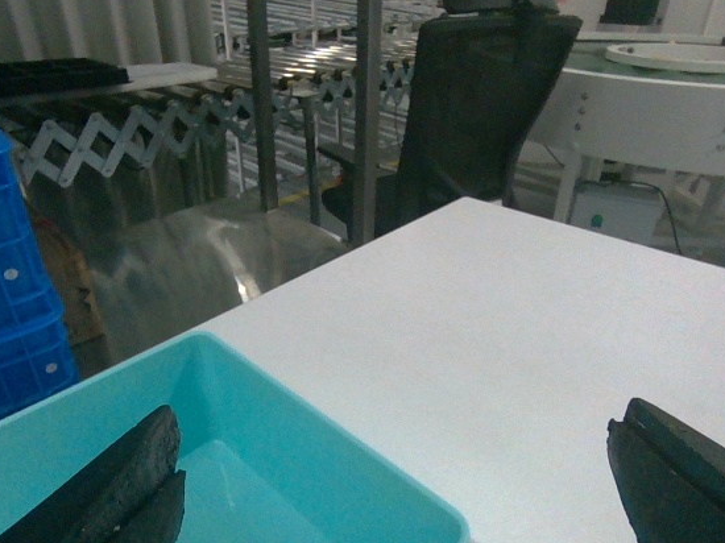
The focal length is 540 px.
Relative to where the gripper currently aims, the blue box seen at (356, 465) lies 0.8 cm left and 16.2 cm down.
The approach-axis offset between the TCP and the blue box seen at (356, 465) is 13.0 cm.
